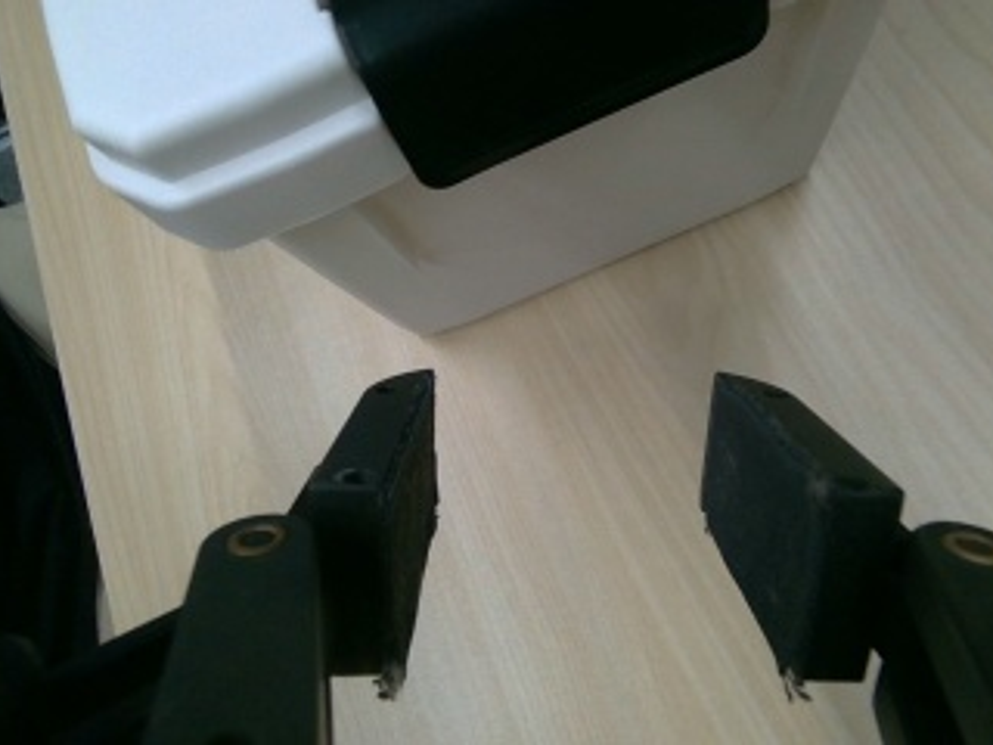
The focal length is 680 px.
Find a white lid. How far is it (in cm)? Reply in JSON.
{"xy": [218, 103], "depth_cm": 10.8}
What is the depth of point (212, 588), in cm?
6.1
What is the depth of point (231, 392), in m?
0.27
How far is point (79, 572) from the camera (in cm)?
34.9
